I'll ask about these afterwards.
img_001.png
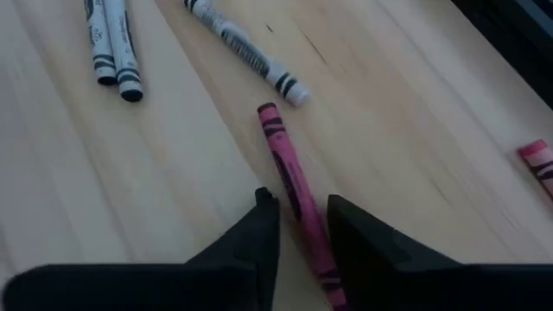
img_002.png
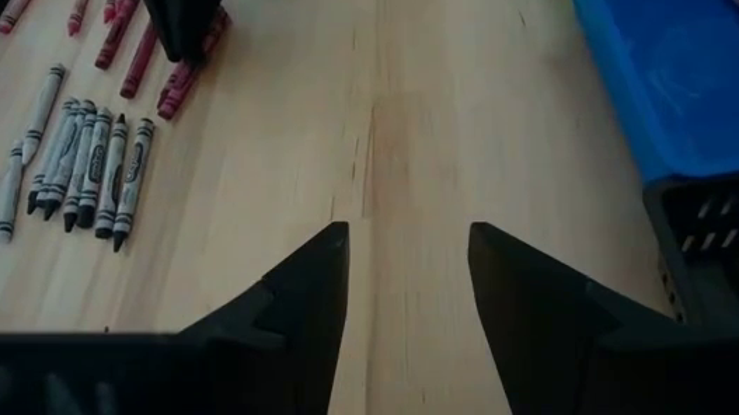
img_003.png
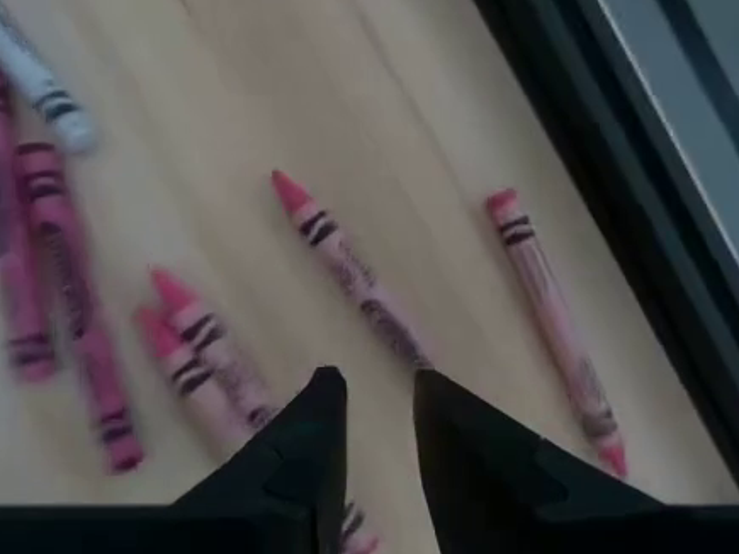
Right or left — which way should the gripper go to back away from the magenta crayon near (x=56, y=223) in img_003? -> Right
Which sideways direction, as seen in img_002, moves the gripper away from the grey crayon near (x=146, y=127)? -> Right
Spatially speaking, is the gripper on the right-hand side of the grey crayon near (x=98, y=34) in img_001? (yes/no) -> Yes
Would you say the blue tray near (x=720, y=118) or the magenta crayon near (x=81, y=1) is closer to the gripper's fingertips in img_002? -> The blue tray
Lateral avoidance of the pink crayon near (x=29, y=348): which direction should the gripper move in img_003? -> Right
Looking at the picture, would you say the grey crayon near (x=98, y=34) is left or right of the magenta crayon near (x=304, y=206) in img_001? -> Left
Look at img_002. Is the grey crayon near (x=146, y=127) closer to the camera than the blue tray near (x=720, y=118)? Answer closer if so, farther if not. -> Farther
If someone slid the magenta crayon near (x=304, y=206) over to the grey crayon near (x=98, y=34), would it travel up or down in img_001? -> Up
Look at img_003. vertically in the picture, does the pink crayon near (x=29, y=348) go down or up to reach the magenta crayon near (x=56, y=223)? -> Up
